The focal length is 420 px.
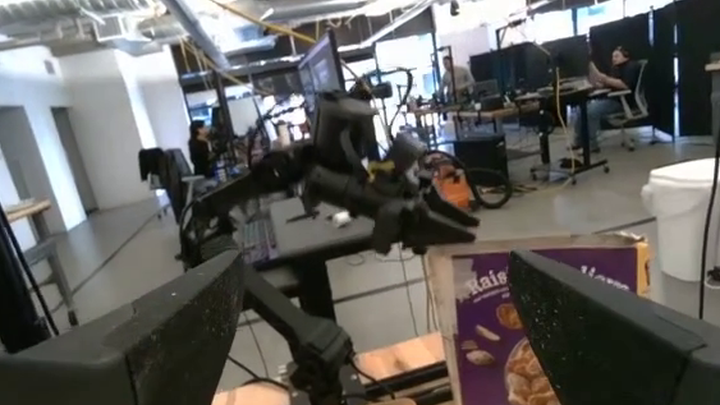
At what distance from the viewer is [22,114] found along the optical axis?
4.60 meters

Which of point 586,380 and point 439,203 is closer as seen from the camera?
point 586,380

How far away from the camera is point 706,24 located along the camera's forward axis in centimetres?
478.3

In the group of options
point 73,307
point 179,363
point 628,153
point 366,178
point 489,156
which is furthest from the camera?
point 628,153

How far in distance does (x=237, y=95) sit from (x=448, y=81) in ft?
8.65

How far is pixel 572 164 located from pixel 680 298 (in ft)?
9.50

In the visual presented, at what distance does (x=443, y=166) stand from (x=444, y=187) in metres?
0.33

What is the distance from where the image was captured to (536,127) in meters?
5.17

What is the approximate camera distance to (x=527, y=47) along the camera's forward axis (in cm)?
486.3

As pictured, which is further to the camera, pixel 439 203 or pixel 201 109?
pixel 201 109

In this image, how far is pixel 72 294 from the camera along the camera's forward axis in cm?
346.6

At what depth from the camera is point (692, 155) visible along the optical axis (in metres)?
4.80

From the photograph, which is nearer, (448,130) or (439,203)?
(439,203)

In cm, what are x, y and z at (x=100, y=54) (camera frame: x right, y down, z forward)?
(-332.9, -190.4, 508.2)

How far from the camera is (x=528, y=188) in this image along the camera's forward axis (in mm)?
4793

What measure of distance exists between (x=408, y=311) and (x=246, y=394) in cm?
202.8

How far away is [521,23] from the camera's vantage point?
5.29 meters

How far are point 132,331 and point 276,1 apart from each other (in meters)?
5.88

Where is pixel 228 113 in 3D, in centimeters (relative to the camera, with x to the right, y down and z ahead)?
(-154.4, -105.0, 475.3)

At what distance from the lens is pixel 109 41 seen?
4751 mm

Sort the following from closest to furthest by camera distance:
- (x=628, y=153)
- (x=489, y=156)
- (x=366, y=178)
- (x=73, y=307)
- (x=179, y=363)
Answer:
(x=179, y=363), (x=366, y=178), (x=73, y=307), (x=489, y=156), (x=628, y=153)

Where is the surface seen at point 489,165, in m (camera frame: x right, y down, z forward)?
(1.479, -0.429, 4.799)

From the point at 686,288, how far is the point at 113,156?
19.849ft
